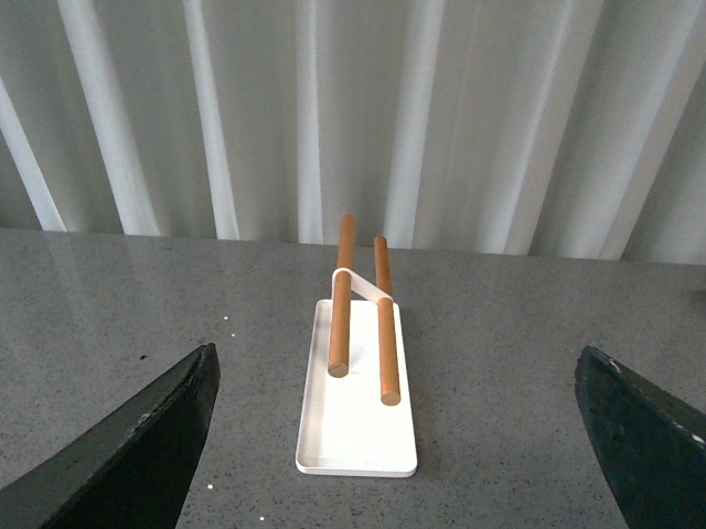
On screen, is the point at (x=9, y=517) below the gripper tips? Yes.
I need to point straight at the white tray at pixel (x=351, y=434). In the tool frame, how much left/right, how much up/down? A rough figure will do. It's 1 cm left and 27 cm down in the gripper's frame.
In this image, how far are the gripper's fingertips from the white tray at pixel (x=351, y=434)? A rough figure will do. Looks like 34 cm.
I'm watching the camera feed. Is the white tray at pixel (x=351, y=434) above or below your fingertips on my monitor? The white tray at pixel (x=351, y=434) appears below the fingertips in the photo.
